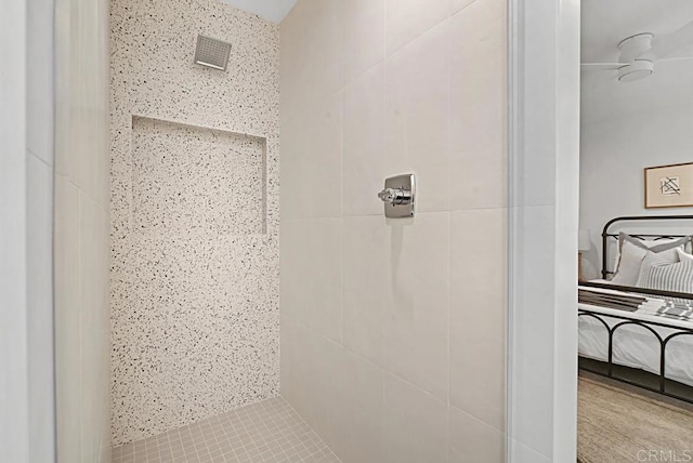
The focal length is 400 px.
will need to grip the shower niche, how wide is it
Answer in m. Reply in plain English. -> 0.7 m, roughly.
